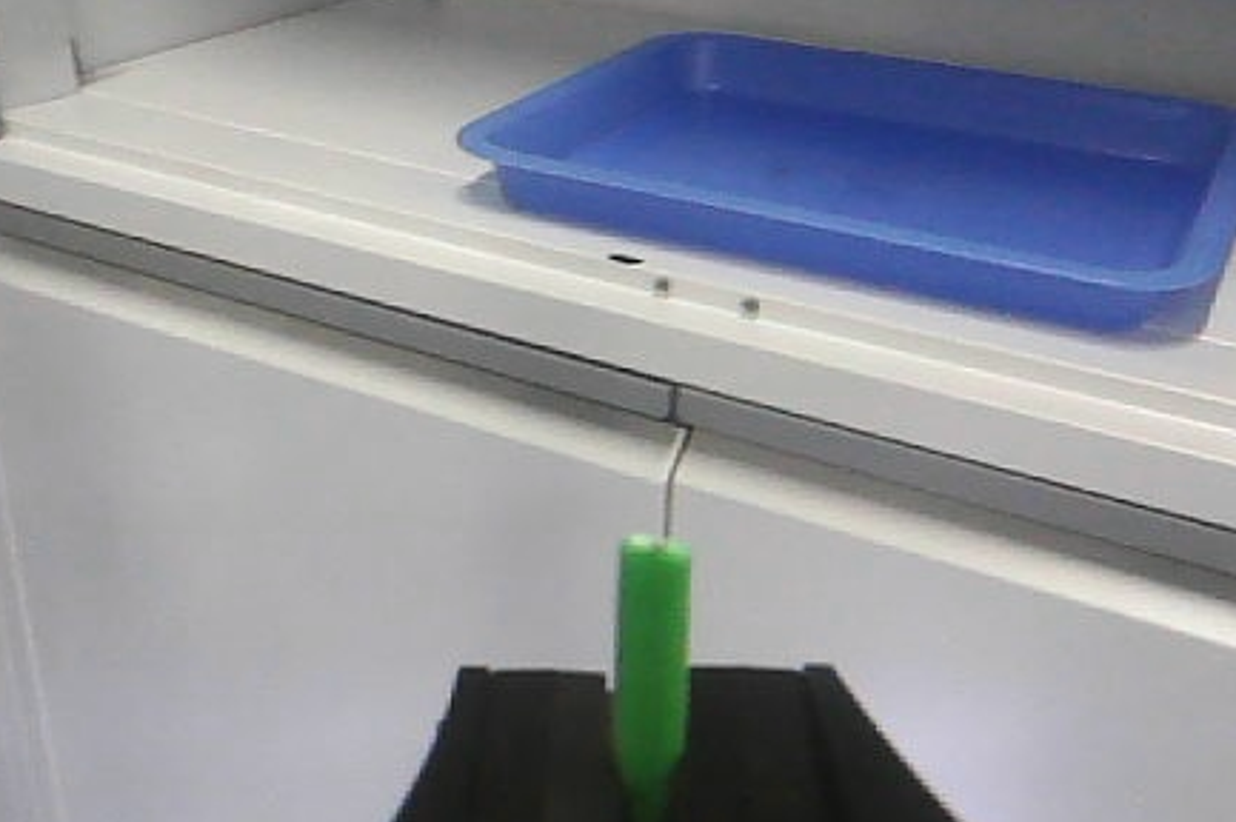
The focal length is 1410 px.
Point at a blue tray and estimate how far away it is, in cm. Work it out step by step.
Location: (1066, 201)
Endpoints: (512, 105), (1235, 231)
Apparent size = √((1235 − 512)² + (231 − 105)²) = 734 px
Real size ≈ 32.4 cm
Depth = focal length × real size ÷ apparent size = 1410 × 32.4 ÷ 734 = 62.2 cm
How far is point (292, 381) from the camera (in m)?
0.652
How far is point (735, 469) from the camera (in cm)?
56.1
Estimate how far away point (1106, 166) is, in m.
0.699
